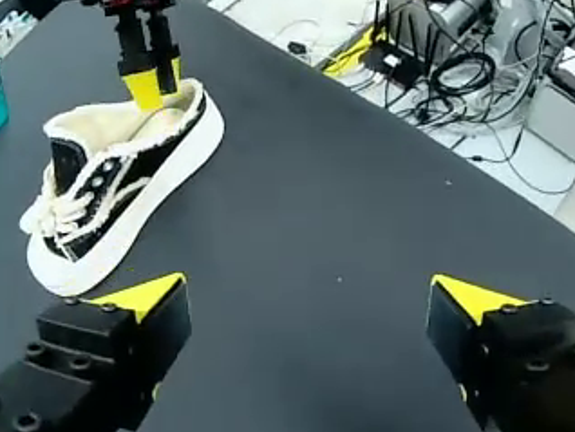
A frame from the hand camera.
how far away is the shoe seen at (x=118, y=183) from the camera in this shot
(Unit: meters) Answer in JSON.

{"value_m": 0.303}

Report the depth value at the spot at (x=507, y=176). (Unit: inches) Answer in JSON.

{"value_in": 37.3}

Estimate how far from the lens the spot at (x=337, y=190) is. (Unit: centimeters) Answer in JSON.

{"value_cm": 32.8}

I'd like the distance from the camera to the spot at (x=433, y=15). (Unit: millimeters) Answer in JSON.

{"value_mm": 930}

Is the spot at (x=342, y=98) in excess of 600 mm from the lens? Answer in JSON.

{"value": false}

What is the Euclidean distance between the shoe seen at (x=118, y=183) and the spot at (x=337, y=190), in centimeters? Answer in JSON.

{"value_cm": 18.8}

